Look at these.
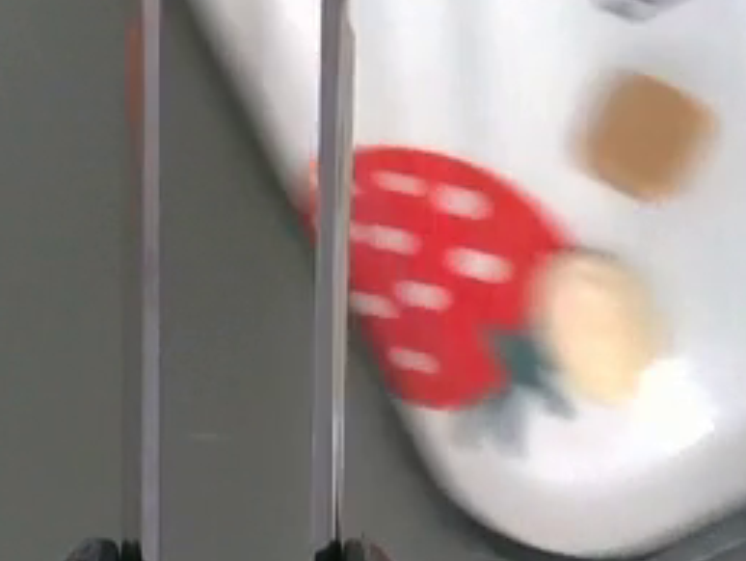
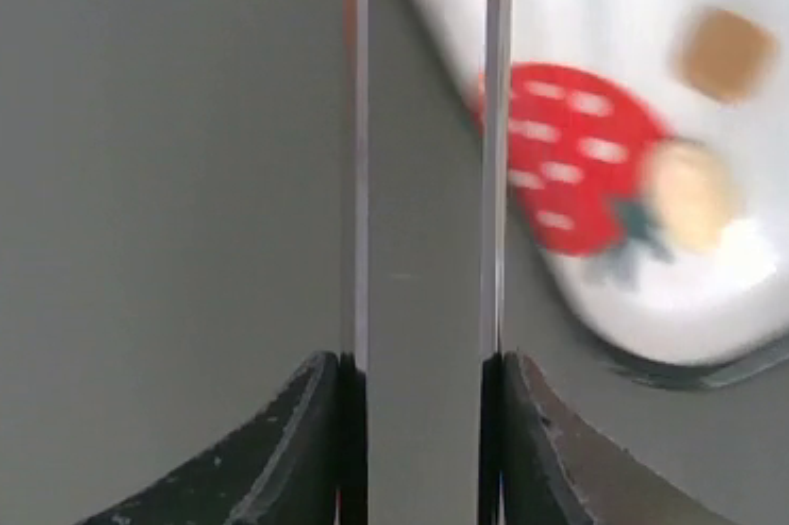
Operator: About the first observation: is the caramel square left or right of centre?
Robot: right
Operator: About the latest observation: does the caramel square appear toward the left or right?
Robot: right
